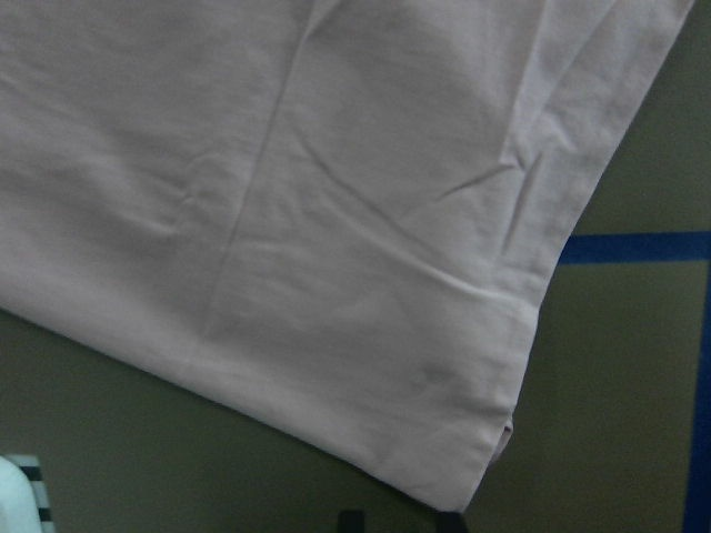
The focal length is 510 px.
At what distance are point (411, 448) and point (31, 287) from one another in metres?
0.15

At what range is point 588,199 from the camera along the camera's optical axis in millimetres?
171

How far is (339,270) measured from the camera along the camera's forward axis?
17.9 centimetres

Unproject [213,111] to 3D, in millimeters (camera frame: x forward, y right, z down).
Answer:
(173, -48, -52)

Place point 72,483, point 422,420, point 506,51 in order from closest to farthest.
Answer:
point 506,51 → point 422,420 → point 72,483

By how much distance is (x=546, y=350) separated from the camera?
7.24 inches

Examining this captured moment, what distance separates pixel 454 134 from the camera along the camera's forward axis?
0.17 meters

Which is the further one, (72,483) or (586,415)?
(72,483)

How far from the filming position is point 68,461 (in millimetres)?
207

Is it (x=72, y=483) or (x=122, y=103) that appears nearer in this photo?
(x=122, y=103)

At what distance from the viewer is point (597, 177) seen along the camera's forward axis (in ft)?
0.56

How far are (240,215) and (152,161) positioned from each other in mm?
36

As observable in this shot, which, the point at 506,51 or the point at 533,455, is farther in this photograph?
the point at 533,455

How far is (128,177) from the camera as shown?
0.589 feet

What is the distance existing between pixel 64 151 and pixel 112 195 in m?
0.02

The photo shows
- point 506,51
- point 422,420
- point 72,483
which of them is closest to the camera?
point 506,51

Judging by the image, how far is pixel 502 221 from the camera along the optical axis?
171mm

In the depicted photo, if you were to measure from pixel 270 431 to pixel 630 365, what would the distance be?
0.440 feet

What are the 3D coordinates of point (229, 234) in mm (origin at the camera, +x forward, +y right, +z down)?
(180, -45, -11)

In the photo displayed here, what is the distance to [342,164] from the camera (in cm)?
17.3

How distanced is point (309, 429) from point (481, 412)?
63 millimetres

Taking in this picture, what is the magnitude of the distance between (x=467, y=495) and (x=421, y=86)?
0.14 m

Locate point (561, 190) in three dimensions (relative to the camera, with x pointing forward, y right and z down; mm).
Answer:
(171, 68, -25)
